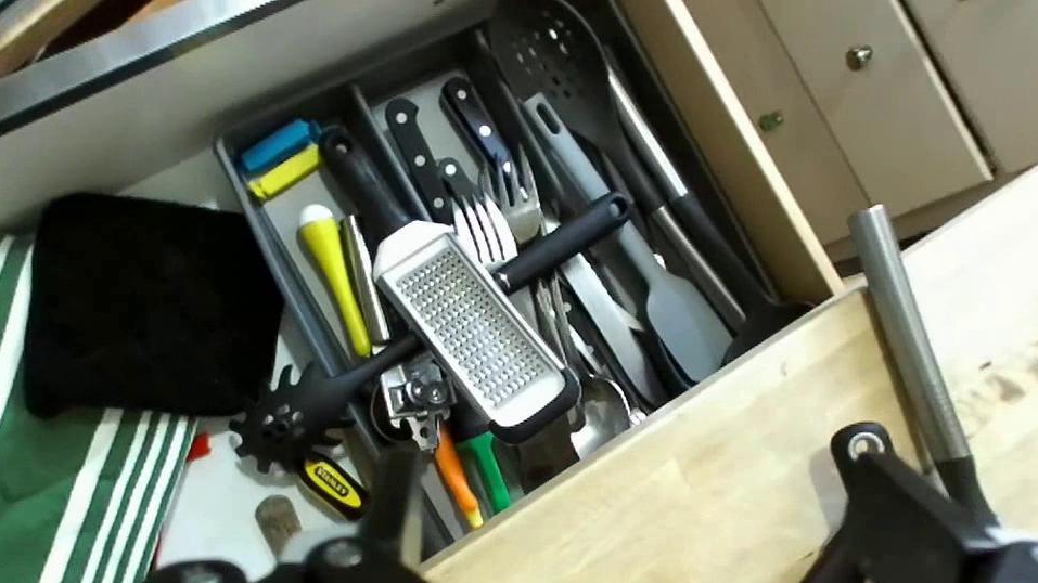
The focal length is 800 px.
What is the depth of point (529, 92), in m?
0.607
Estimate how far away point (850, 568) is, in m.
0.452
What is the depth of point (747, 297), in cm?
62.0
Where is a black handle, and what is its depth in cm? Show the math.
Position in the image: (342, 153)
Opposite edges: (329, 130), (394, 232)
Apparent size = sqrt((394 - 329)^2 + (232 - 130)^2) = 121 px
Physical size: about 8.8 cm
Distance = focal length * physical size / apparent size = 800 * 8.8 / 121 = 58.2 cm
